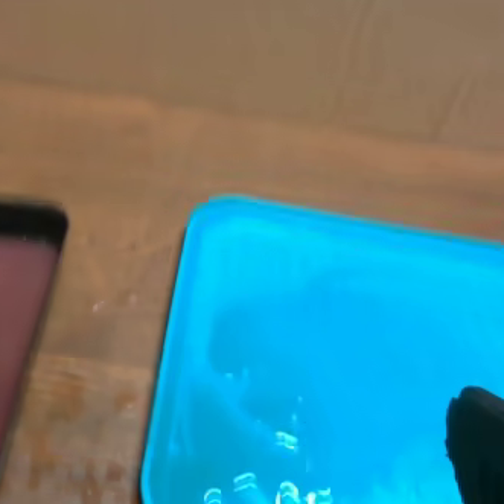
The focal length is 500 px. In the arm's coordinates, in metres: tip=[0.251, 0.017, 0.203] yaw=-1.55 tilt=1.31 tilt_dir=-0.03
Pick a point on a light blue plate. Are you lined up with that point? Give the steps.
Light blue plate: at (346, 315)
Where the gripper would land if lowered vertically: below the image
Gap right in the image ~ 0.146 m
Gap up in the image ~ 0.208 m
Image right, in the arm's axes = (cos(yaw), sin(yaw)) = (cos(-1.55), sin(-1.55)) = (0.021, -1.000)
Image up, in the arm's axes = (-sin(yaw), cos(yaw)) = (1.000, 0.021)
Move = gap right * image right + gap up * image up = 0.146 * (0.021, -1.000) + 0.208 * (1.000, 0.021) = (0.211, -0.142) m
Goal = tip + move = (0.251, 0.017) + (0.211, -0.142) = (0.462, -0.125) m
Length of the move = sqrt(0.211**2 + (-0.142)**2) = 0.254 m
Lined up (within 0.02 m)? 0.254 >= 0.02, so no
